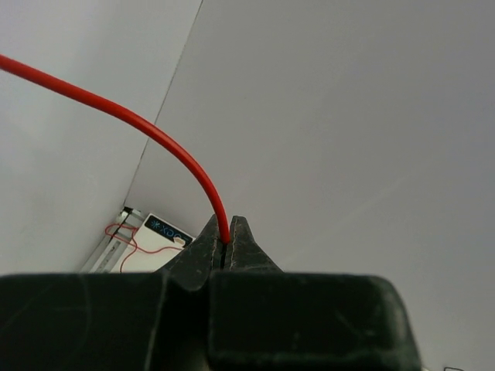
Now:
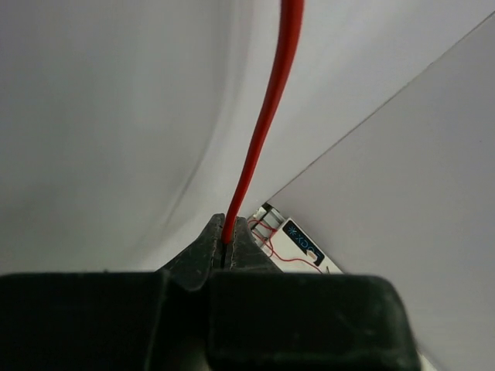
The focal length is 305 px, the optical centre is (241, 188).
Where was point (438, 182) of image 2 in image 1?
[238, 142]
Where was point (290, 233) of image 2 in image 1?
[153, 227]
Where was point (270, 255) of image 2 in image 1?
[136, 252]
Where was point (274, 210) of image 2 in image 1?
[135, 211]
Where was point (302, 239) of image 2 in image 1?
[167, 229]
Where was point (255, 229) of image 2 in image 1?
[118, 233]
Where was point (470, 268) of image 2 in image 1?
[291, 206]
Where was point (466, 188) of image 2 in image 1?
[257, 141]
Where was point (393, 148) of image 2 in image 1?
[195, 122]
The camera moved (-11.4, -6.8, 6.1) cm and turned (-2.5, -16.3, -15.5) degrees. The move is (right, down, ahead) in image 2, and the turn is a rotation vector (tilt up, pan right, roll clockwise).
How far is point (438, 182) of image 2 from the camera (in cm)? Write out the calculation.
Same point in image 1: (238, 142)
Lens distortion: small
With the camera's turn undone = (238, 142) rotated by (2.5, 16.3, 15.5) degrees = (341, 139)
Parallax in x = 341 - 438 = -97 px
Pixels from centre = 341 - 241 = 100 px
Depth = (focal length × move right - pixels from centre × move ahead) / parallax = (305 × (-11.4) - 100 × 6.1) / (-97) = (-3477 - 610) / (-97) = -4087 / (-97) = 42.1 cm
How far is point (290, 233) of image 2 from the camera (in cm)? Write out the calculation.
Same point in image 1: (153, 227)
Lens distortion: small
With the camera's turn undone = (153, 227) rotated by (2.5, 16.3, 15.5) degrees = (236, 200)
Parallax in x = 236 - 290 = -54 px
Pixels from centre = 236 - 241 = -5 px
Depth = (focal length × move right - pixels from centre × move ahead) / parallax = (305 × (-11.4) - (-5) × 6.1) / (-54) = (-3477 - (-30.5)) / (-54) = -3446.5 / (-54) = 63.8 cm
